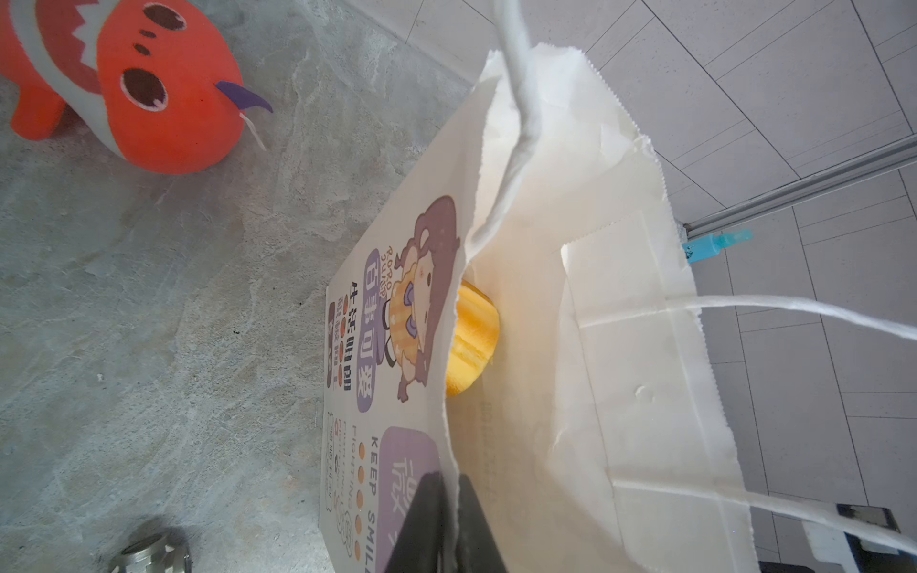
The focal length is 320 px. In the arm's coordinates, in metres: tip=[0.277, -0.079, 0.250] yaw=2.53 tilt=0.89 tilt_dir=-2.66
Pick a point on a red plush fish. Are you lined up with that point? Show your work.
Red plush fish: at (143, 94)
Going straight down, the gripper lands at: (395, 469)
Gap right in the image ≈ -0.140 m
Gap up in the image ≈ 0.211 m
Image right, in the arm's axes = (cos(yaw), sin(yaw)) = (cos(2.53), sin(2.53)) = (-0.819, 0.574)
Image up, in the arm's axes = (-sin(yaw), cos(yaw)) = (-0.574, -0.819)
Move = gap right × image right + gap up × image up = -0.140 × (-0.819, 0.574) + 0.211 × (-0.574, -0.819) = (-0.006, -0.253) m
Goal = tip + move = (0.277, -0.079) + (-0.006, -0.253) = (0.271, -0.332) m
Length of the move = √((-0.006)² + (-0.253)²) = 0.253 m
Lined up (within 0.02 m)? 0.253 ≥ 0.02, so no
